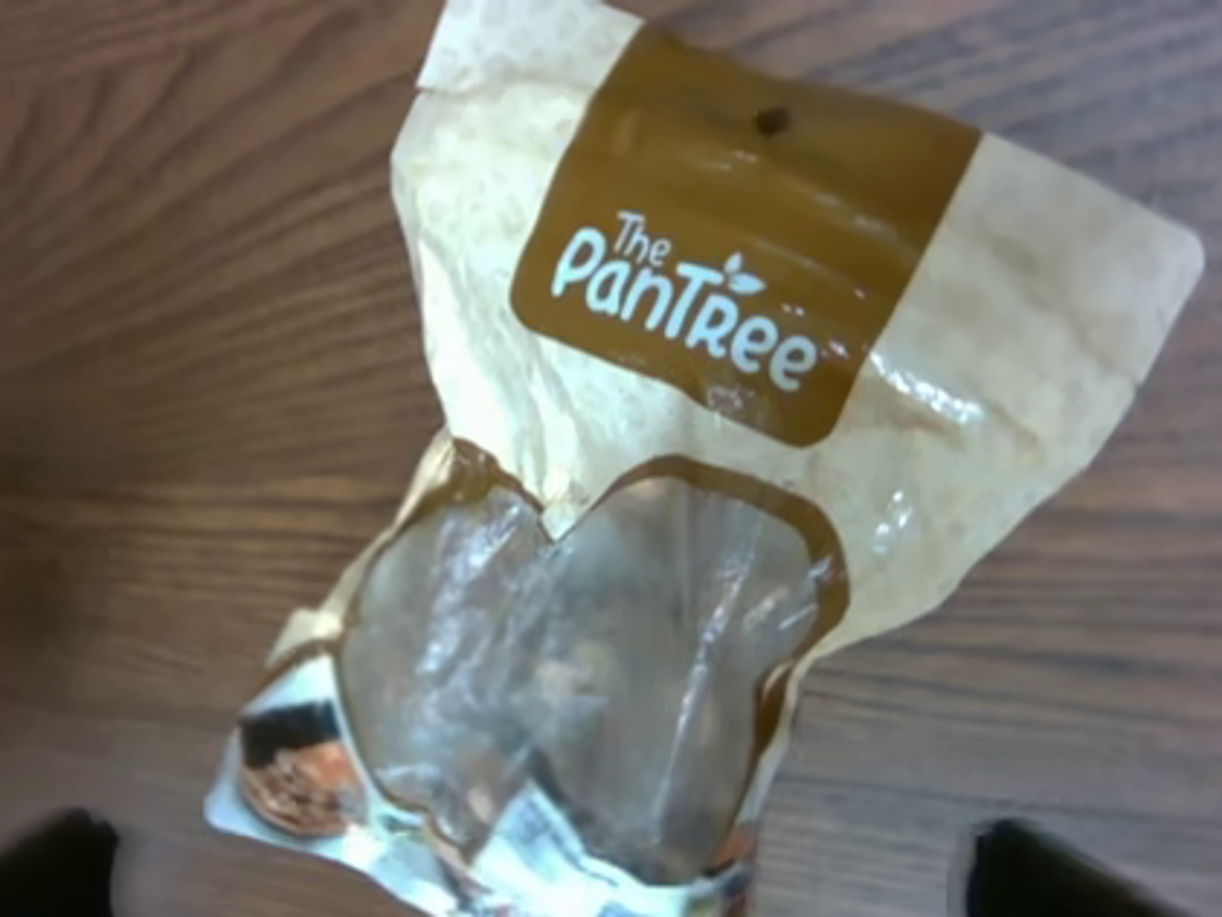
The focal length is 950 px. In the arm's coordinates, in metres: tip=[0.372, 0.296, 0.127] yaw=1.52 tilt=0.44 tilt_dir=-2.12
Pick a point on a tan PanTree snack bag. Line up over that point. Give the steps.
Tan PanTree snack bag: pixel (796, 309)
Going straight down, the gripper lands at: (760, 600)
Offset right in the picture ≈ 0.004 m
Offset up in the picture ≈ 0.054 m
Picture right, in the arm's axes = (cos(yaw), sin(yaw)) = (cos(1.52), sin(1.52)) = (0.051, 0.999)
Picture up, in the arm's axes = (-sin(yaw), cos(yaw)) = (-0.999, 0.051)
Move = offset right × picture right + offset up × picture up = 0.004 × (0.051, 0.999) + 0.054 × (-0.999, 0.051) = (-0.054, 0.007) m
Goal = tip + move = (0.372, 0.296) + (-0.054, 0.007) = (0.318, 0.303) m
Distance to move = √((-0.054)² + 0.007²) = 0.054 m
Lined up already (within 0.02 m)? 0.054 ≥ 0.02, so no
